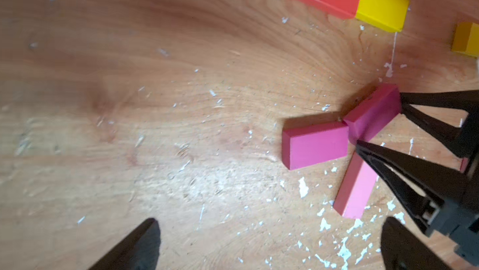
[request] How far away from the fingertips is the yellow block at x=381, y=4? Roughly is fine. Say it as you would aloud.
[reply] eighteen centimetres
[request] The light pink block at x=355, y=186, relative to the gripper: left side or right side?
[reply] right
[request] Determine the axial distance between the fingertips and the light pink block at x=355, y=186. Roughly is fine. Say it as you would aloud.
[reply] ten centimetres
